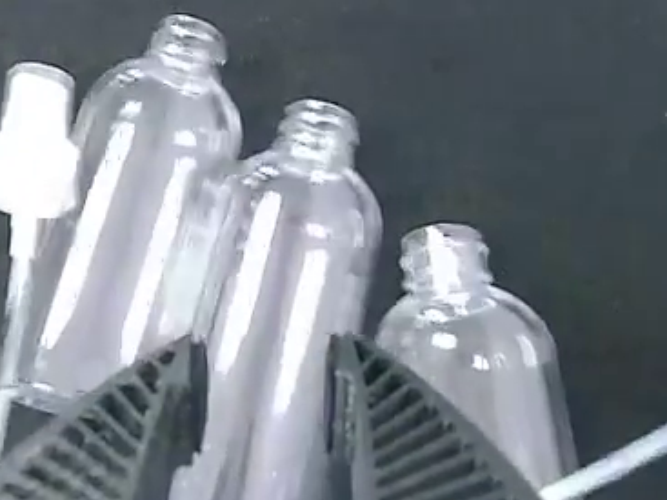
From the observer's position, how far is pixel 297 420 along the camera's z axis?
187 millimetres

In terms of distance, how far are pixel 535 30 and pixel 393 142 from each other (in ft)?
0.176

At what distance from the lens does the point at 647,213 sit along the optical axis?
0.731ft

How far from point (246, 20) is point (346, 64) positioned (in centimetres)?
3.4

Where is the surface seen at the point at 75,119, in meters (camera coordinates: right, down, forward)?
(-0.075, -0.038, 0.235)

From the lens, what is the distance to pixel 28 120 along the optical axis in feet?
0.734

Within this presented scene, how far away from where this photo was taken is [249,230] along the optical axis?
0.630 feet

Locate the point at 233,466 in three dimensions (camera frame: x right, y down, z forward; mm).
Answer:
(-22, 48, 184)

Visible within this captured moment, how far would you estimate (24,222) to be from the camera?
0.220 meters

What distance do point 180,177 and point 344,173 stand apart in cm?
4.0

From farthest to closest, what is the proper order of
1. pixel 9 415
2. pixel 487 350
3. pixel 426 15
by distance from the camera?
pixel 426 15 → pixel 9 415 → pixel 487 350

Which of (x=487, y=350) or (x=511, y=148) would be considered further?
(x=511, y=148)

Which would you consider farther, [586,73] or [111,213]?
[586,73]

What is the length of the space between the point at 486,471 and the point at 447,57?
0.159 metres

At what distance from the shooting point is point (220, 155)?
0.679 ft

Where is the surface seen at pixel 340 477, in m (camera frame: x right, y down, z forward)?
(0.002, 0.055, 0.202)

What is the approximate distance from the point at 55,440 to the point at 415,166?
144 mm

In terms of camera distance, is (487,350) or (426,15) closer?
(487,350)

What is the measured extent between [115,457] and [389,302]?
0.393ft

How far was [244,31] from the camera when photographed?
0.798 ft

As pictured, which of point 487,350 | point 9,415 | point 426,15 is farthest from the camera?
point 426,15

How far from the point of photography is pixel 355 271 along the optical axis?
19.2 centimetres

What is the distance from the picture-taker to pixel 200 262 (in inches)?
7.82
